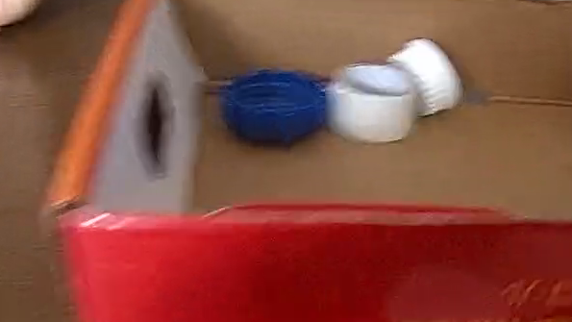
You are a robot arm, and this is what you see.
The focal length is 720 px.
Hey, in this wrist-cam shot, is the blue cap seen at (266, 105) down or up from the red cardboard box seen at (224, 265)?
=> up
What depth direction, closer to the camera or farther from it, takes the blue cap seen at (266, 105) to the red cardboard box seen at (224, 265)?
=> closer
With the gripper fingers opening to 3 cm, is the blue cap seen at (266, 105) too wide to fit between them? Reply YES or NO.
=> YES
